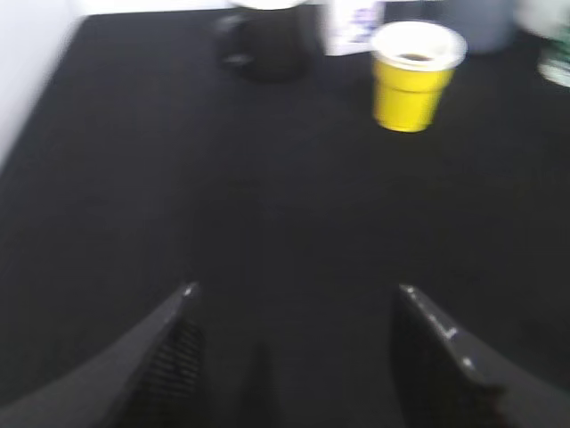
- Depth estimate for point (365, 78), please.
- 19.2 in
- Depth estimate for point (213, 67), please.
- 19.8 in
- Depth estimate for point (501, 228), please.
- 13.9 in
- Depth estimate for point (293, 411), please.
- 10.4 in
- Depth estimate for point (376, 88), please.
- 18.7 in
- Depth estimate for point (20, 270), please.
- 12.9 in
